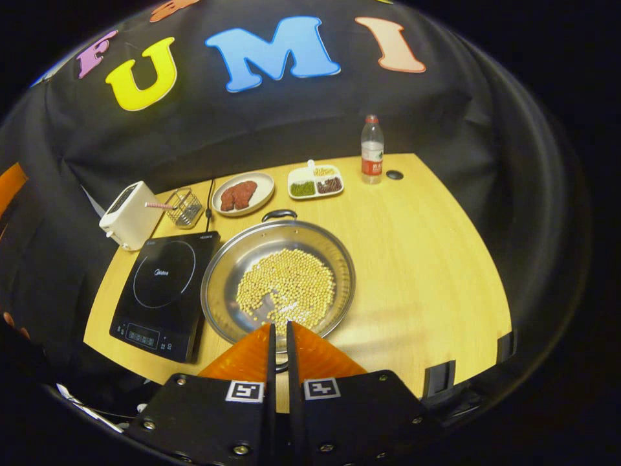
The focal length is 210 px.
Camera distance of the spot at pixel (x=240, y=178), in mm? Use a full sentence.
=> Looking through the camera, the spot at pixel (x=240, y=178) is about 646 mm away.
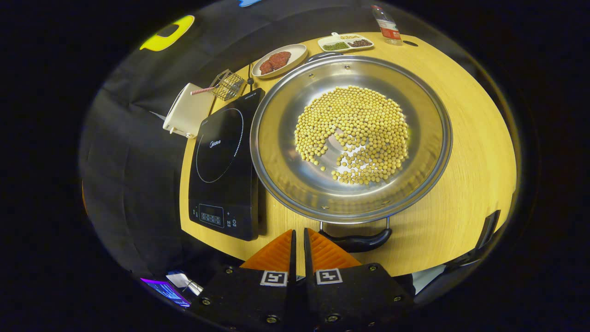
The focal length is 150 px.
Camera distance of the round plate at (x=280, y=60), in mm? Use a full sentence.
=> Looking through the camera, the round plate at (x=280, y=60) is about 335 mm away.
